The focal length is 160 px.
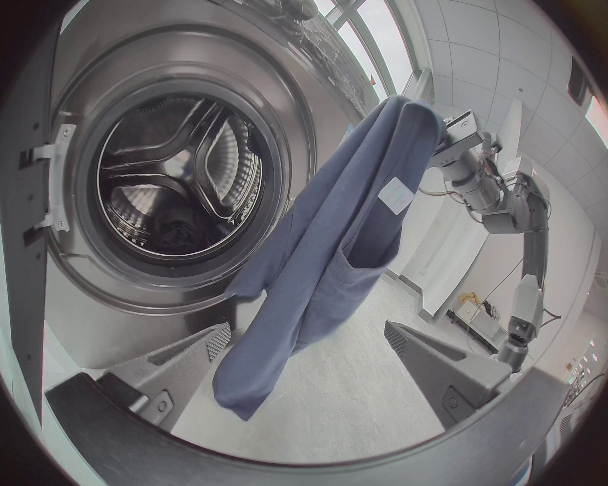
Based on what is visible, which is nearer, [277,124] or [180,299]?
[277,124]

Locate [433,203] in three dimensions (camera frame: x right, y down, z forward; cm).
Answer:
(179.4, -55.4, 187.9)

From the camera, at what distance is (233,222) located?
56.2 centimetres

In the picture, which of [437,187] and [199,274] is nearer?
[199,274]

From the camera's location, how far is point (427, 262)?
2068 millimetres

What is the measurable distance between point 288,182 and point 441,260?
2615 mm

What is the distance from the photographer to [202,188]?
43.7cm

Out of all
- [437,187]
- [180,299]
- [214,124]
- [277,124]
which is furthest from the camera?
[437,187]

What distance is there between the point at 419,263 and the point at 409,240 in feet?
1.31

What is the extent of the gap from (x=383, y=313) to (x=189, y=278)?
129.0 centimetres

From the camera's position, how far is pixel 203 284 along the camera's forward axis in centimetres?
28.8

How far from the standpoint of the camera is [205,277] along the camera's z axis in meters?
0.28

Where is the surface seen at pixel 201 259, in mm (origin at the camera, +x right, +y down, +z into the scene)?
(-215, 34, 313)

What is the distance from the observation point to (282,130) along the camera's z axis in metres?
0.23

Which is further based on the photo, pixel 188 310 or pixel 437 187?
pixel 437 187

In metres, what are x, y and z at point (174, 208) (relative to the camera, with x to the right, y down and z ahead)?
(-0.305, -0.084, 0.321)

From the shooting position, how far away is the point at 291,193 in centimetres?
31.2

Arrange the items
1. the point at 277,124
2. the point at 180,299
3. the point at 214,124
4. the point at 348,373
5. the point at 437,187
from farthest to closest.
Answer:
the point at 437,187 → the point at 348,373 → the point at 214,124 → the point at 180,299 → the point at 277,124

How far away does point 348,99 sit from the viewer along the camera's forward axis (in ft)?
0.80

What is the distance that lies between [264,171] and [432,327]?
1.93 metres

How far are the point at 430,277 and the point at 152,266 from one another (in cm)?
284.6

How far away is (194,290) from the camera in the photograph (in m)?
0.28

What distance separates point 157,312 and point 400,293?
7.008 ft
